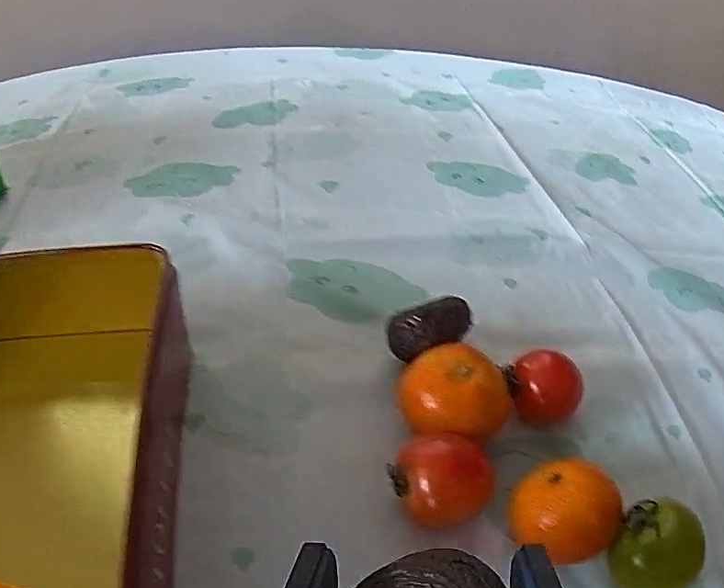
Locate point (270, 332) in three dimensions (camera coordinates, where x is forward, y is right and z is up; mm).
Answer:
(247, -40, -16)

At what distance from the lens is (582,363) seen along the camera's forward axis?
0.817ft

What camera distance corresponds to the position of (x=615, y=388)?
0.239 metres

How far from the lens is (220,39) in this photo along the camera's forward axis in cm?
72.2

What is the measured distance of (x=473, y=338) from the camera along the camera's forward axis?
10.01 inches

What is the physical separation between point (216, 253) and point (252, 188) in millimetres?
65

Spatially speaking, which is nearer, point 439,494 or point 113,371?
point 439,494

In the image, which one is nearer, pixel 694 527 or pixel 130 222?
pixel 694 527

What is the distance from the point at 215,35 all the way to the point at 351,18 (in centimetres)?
18.5

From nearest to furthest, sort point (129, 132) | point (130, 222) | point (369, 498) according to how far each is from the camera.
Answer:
1. point (369, 498)
2. point (130, 222)
3. point (129, 132)

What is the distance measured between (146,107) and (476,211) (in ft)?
0.920

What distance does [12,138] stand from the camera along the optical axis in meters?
0.392

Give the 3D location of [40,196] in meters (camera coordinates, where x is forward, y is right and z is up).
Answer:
(0.326, -0.209, 0.074)

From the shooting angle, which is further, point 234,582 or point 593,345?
point 593,345

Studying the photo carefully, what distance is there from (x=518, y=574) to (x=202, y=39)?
78.9 cm

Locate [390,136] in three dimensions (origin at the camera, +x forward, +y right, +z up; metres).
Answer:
(0.400, 0.019, 0.115)

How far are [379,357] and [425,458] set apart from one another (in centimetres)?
7.2

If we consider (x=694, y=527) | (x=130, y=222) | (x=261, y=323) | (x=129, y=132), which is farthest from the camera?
(x=129, y=132)

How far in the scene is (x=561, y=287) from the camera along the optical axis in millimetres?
290

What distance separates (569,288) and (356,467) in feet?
0.522

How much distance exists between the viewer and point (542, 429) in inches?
8.57

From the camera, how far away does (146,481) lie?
14.4cm

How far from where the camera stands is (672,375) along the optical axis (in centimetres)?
24.9
